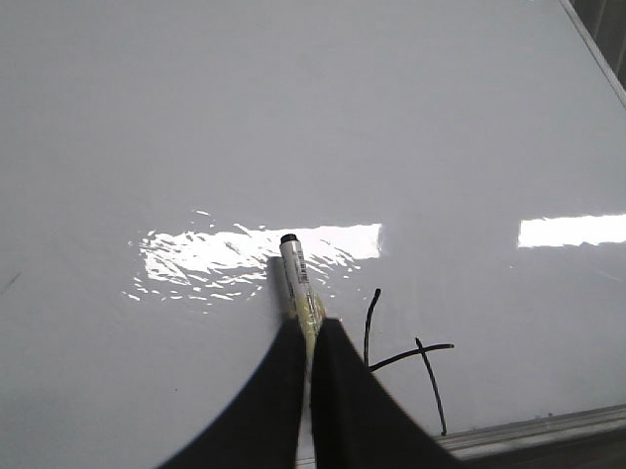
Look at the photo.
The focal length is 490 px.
What distance is the spot at (391, 168) from the camera at?
A: 11 cm B: 5 cm C: 22 cm D: 46 cm
D: 46 cm
Which is farther from the spot the photo was taken from, the spot at (124, 356) or the spot at (246, 440)?
A: the spot at (246, 440) B: the spot at (124, 356)
B: the spot at (124, 356)
How far does the camera sit from the spot at (49, 108)?
A: 37 cm B: 17 cm
A: 37 cm
Is the spot at (517, 213) less than 87 cm out from the lens?
A: No B: Yes
B: Yes
Please determine how far apart the spot at (517, 213) and the spot at (141, 213) are.
A: 10 cm B: 65 cm C: 19 cm D: 35 cm
D: 35 cm
Give me the depth of the spot at (141, 213).
A: 19 cm B: 66 cm C: 124 cm D: 36 cm
D: 36 cm
Could you estimate how far the spot at (122, 343) is from the camera?
A: 9 cm B: 17 cm C: 31 cm
C: 31 cm
Estimate how far the spot at (246, 440) lies from the spot at (122, 343) in the physical scene.
A: 19 cm B: 55 cm C: 27 cm D: 39 cm
C: 27 cm
